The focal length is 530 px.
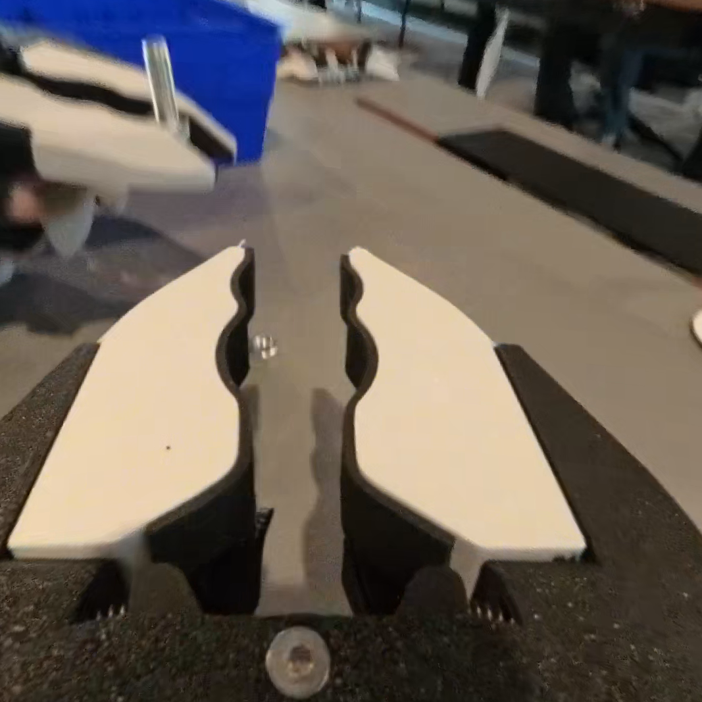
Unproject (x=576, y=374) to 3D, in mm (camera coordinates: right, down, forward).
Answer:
(107, 9, 269)

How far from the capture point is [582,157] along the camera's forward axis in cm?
50.9

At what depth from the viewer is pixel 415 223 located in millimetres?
364

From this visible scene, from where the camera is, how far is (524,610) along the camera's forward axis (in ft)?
0.200

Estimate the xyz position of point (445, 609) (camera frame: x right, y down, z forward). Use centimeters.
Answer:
(0.9, 2.6, 6.0)

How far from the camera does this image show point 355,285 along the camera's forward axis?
11.1 centimetres

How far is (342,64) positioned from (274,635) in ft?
2.197

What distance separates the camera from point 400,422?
81 millimetres

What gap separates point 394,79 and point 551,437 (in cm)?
67.0

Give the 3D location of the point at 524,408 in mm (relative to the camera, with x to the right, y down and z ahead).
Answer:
(26, 8, 84)

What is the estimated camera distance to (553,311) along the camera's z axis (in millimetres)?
307

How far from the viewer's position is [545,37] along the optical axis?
82.29 inches

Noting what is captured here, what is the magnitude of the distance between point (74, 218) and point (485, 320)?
0.205m

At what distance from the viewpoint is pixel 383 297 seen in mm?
106

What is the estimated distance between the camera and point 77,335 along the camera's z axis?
234mm
